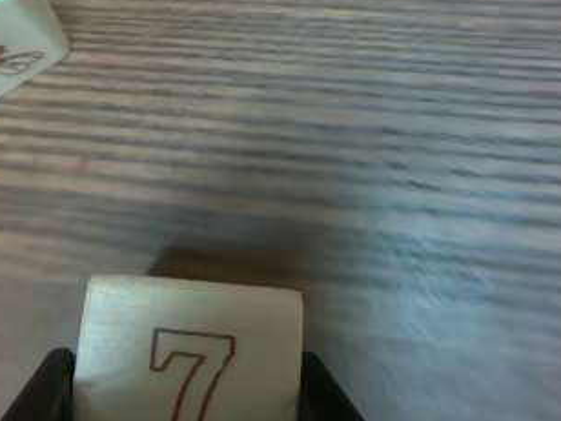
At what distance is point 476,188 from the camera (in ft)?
0.405

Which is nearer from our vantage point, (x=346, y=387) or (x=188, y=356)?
(x=188, y=356)

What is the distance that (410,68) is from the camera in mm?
127

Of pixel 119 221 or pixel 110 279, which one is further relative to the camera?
pixel 119 221

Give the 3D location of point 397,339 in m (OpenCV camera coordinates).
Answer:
(0.022, 0.025, 0.120)

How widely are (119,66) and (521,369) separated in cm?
10.2

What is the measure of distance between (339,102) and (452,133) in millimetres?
23

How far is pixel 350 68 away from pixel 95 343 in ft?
0.258

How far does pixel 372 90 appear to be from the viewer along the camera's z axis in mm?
126

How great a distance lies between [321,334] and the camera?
0.396 ft

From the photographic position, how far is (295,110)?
126mm

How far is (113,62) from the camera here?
5.09 inches

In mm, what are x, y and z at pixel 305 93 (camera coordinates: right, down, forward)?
(5, -25, 127)

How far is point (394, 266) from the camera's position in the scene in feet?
0.400

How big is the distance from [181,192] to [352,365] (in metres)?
0.049

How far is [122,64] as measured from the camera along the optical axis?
0.424ft

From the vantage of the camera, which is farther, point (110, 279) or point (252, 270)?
point (252, 270)

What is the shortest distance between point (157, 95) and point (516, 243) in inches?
3.12

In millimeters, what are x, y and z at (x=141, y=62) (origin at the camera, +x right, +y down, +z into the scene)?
(-32, -33, 129)

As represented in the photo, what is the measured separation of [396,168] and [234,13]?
1.93 inches

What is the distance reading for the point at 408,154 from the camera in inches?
4.90
